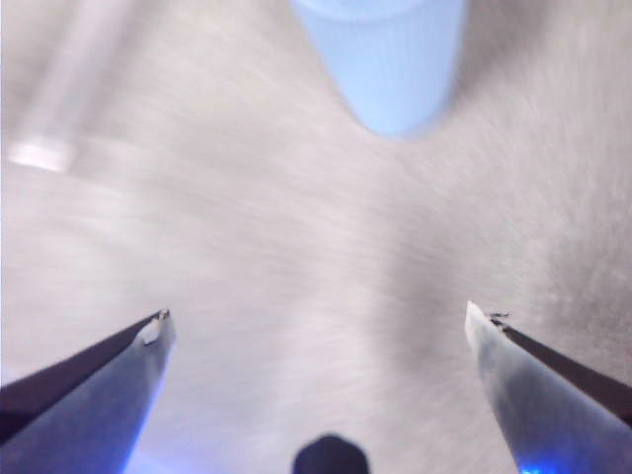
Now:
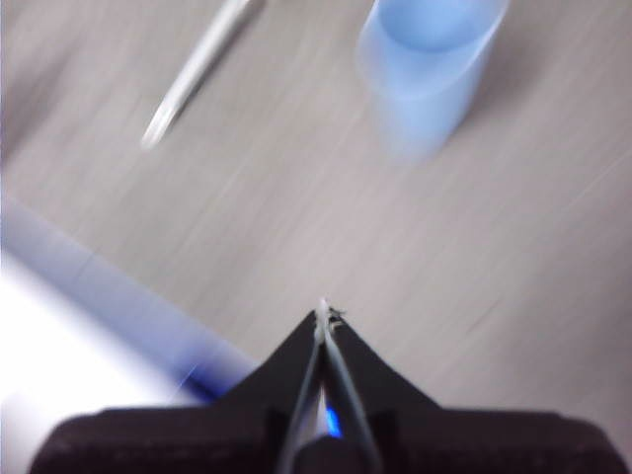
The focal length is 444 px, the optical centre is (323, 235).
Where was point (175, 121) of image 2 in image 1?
[75, 153]
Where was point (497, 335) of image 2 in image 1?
hidden
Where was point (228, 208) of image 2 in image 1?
[146, 265]
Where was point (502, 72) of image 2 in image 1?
[503, 29]
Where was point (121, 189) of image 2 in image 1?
[11, 254]
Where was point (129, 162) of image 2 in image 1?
[21, 217]
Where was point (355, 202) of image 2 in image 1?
[320, 237]
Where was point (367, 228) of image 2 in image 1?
[340, 272]
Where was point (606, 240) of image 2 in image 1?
out of view
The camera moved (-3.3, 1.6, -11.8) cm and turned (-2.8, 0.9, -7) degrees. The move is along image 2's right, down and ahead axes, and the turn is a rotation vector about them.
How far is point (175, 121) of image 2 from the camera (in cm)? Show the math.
In image 1: (75, 153)
Lens distortion: small
Without the rotation = (75, 153) rotated by (2.8, -0.9, 7) degrees = (76, 99)
Disparity in x = 76 − 175 = -99 px
Pixels from centre = 76 − 323 = -247 px
Depth = (focal length × move right − pixels from centre × move ahead) ÷ disparity = (444 × (-3.3) − (-247) × (-11.8)) ÷ (-99) = (-1465.2 − 2914.6) ÷ (-99) = -4379.8 ÷ (-99) = 44.2 cm
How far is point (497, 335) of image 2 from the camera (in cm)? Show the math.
In image 1: hidden, so can't triangulate
Depth by eye ≈ 32.5 cm
